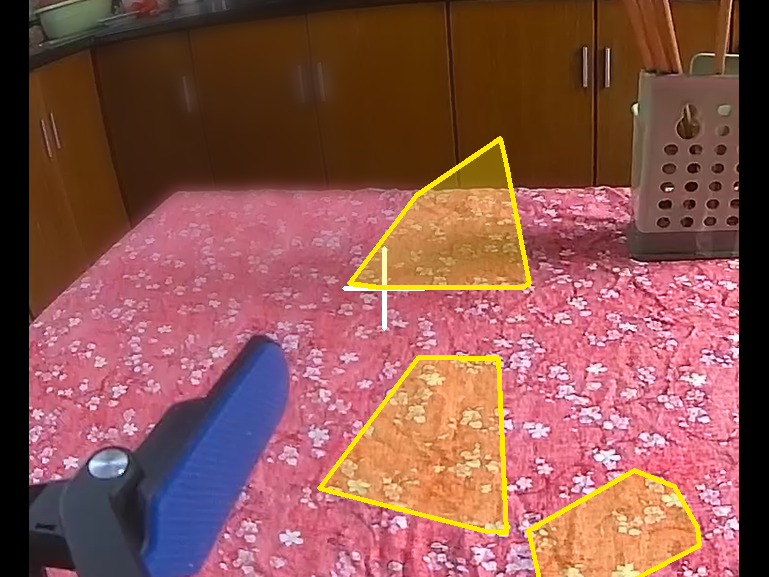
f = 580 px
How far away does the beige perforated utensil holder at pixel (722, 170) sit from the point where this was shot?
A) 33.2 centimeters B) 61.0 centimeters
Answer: A)
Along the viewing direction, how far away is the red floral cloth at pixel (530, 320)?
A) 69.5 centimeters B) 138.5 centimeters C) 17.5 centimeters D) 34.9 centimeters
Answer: D)
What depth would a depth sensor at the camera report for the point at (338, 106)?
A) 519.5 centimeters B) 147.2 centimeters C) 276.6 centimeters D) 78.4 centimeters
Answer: B)
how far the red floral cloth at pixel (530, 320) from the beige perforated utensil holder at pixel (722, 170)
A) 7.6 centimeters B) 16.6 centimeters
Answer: B)
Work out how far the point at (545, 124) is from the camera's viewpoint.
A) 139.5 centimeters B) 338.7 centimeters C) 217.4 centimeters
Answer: A)
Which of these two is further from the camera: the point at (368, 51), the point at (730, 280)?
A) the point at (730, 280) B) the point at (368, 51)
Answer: B)
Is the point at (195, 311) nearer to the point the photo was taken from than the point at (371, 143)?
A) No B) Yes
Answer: B)
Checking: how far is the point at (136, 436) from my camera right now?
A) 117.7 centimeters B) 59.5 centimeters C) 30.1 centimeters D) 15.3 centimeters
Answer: C)
